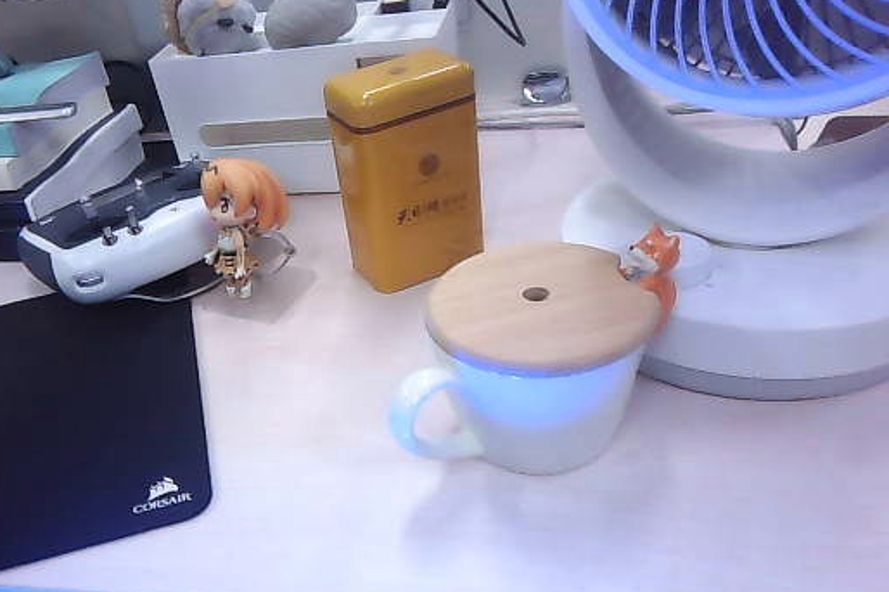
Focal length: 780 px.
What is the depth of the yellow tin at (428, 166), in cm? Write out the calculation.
True size ~ 9.2 cm
Edge pixels: (339, 182), (478, 158)
Size in the image = sqrt((478 - 339)**2 + (182 - 158)**2) = 141 px
Depth = focal length * true size / size in the image = 780 * 9.2 / 141 = 50.9 cm
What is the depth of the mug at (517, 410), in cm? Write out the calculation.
True size ~ 11.0 cm
Edge pixels: (391, 410), (623, 410)
Size in the image = 623 - 391 = 232 px
Depth = focal length * true size / size in the image = 780 * 11.0 / 232 = 37.0 cm
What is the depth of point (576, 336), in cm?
33.3
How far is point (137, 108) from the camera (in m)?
0.809
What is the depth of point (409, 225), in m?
0.512
